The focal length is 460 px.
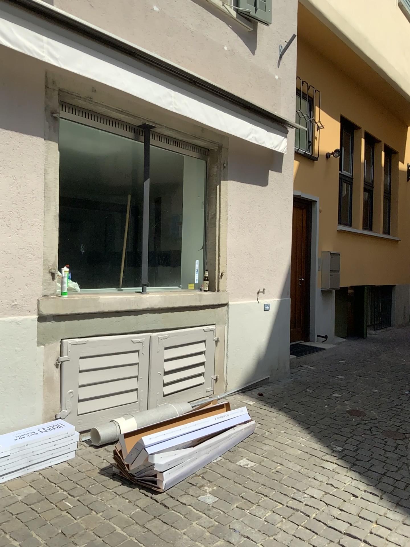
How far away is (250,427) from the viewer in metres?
3.82

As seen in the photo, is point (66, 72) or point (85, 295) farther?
point (85, 295)

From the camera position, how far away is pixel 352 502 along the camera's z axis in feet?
9.41

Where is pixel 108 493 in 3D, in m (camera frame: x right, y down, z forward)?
(-0.59, 1.35, 2.79)

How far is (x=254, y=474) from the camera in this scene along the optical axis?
3137mm

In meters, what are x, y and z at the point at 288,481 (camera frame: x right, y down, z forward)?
(0.56, 1.41, 3.08)

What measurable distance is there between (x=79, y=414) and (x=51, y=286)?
1.04 m

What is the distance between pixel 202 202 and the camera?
15.9ft

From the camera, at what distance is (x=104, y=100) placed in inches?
146

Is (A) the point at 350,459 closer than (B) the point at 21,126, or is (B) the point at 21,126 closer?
(B) the point at 21,126

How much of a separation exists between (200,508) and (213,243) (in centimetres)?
272

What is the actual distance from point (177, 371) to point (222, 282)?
1094 millimetres

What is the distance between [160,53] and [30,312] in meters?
2.50

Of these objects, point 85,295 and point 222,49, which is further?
point 222,49

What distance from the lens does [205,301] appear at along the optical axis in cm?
462

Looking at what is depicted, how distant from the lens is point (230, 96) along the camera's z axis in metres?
4.68

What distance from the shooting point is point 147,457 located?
293 centimetres

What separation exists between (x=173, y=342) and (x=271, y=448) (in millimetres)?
1319

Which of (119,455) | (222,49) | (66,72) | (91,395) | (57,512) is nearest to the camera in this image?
(57,512)

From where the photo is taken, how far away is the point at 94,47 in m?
3.38

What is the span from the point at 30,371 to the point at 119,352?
80 cm

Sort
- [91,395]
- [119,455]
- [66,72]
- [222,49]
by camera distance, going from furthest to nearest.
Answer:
[222,49] → [91,395] → [66,72] → [119,455]

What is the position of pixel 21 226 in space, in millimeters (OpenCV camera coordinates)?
(-1281, -315, 3166)
